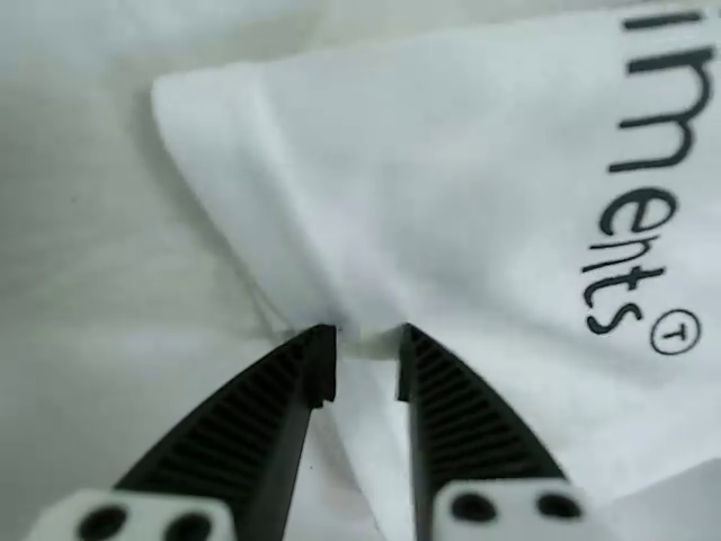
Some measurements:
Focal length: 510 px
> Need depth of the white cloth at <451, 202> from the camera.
Somewhere near 120 millimeters.
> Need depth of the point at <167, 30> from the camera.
Somewhere near 84 millimeters.
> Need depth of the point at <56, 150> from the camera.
Somewhere near 93 millimeters.
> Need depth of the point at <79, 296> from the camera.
Somewhere near 113 millimeters.
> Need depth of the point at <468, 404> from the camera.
Somewhere near 98 millimeters.
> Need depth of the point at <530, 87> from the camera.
Somewhere near 109 millimeters.
